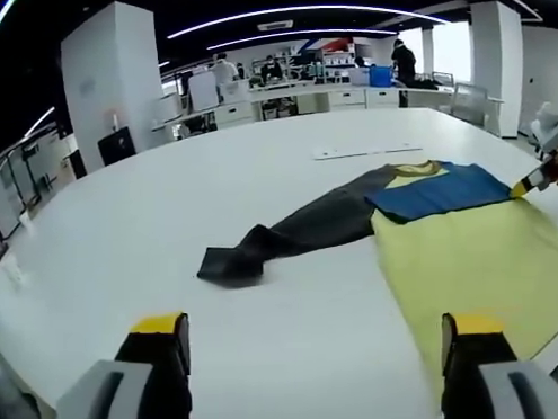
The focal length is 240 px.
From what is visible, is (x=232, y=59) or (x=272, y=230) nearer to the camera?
(x=272, y=230)

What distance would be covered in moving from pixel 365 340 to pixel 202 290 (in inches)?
7.94

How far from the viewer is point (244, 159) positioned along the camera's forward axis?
650 millimetres

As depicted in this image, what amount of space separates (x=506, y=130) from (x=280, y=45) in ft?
19.80

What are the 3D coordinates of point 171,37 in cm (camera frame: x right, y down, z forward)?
(-252.1, -373.7, 383.5)

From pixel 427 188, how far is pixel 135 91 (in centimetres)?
291.8

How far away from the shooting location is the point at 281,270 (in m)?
0.29

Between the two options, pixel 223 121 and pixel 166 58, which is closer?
pixel 223 121

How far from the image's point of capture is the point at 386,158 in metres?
0.52

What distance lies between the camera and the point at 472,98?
74.48 inches

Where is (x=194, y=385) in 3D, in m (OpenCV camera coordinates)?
(-0.090, 0.168, 0.174)

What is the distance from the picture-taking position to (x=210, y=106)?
7.347ft

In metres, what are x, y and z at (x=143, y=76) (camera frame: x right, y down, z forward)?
(-1.728, -1.620, 2.244)

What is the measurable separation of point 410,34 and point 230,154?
7261 millimetres

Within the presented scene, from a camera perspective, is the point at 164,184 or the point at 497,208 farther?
the point at 164,184

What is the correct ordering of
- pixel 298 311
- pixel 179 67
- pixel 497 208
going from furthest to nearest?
pixel 179 67
pixel 497 208
pixel 298 311

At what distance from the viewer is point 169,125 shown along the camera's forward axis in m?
2.62

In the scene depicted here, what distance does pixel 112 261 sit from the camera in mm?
363

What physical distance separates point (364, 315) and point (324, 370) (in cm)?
7.0

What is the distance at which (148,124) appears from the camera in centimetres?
236.6

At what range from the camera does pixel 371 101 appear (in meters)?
2.24

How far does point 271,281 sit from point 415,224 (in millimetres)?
212

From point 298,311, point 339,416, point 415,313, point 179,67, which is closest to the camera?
point 339,416
